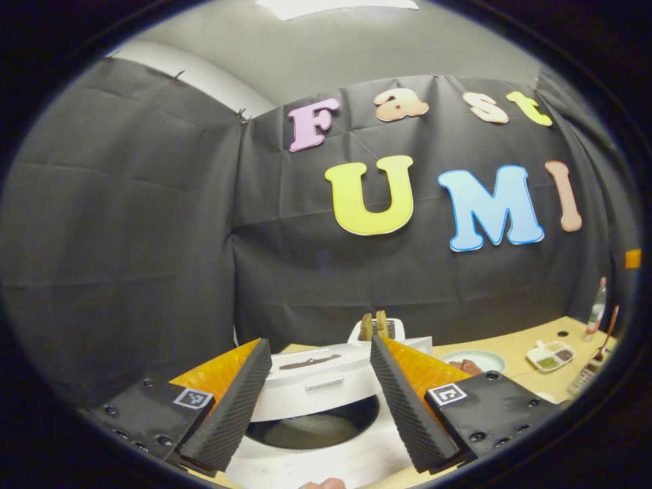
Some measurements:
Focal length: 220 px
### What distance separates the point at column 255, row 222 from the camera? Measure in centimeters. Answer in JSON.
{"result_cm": 94.2}

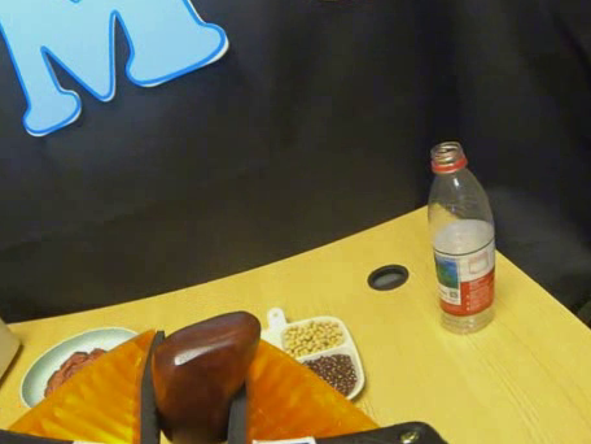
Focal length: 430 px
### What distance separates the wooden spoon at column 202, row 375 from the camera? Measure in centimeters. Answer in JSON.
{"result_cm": 10.0}

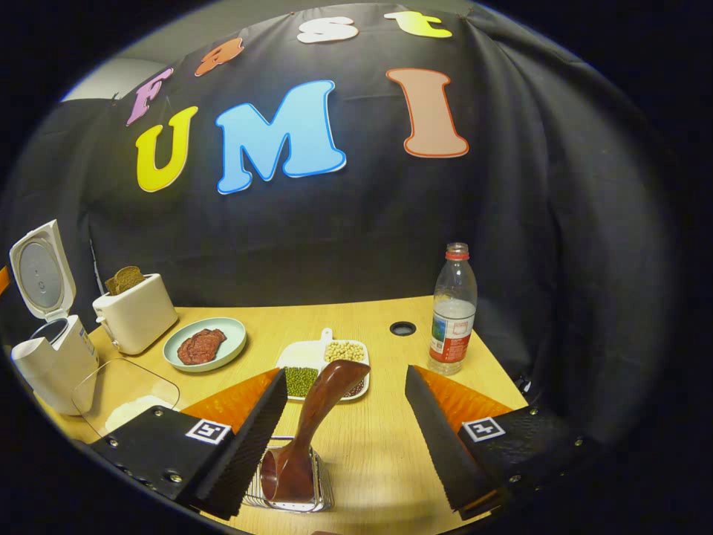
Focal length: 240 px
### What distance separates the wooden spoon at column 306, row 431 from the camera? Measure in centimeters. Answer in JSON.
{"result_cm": 12.6}

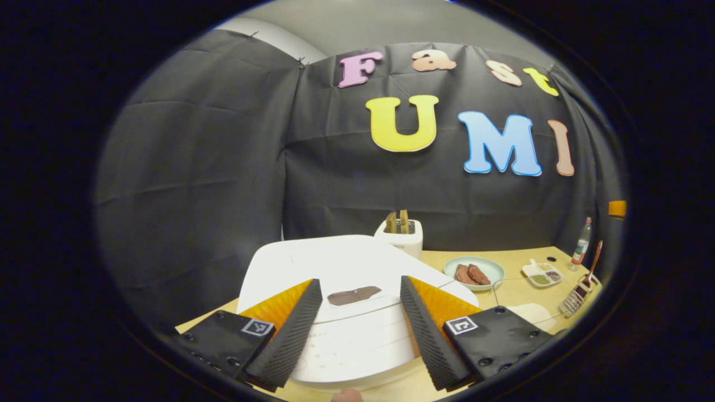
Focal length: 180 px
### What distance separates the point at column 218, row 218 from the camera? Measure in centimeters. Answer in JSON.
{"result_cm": 64.8}

